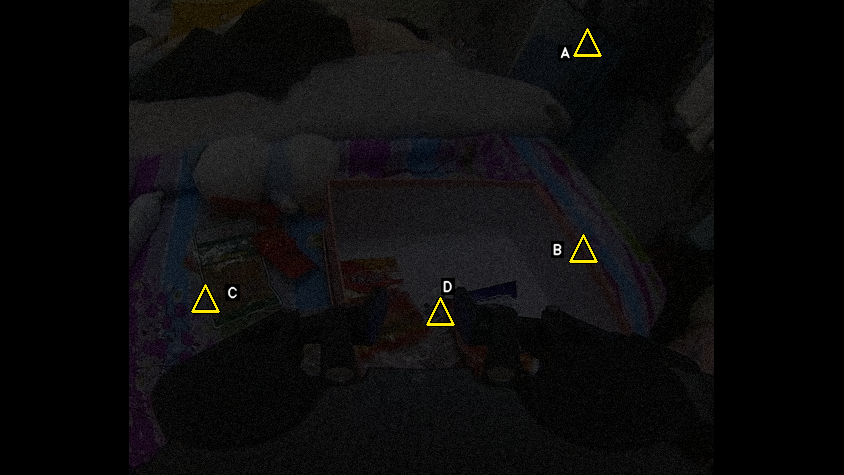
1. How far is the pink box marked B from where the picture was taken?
~35.6 cm.
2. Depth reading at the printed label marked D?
~34.6 cm.
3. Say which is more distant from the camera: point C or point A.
Point A.
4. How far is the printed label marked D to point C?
~31.4 cm.
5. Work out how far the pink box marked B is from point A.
~231.3 cm.
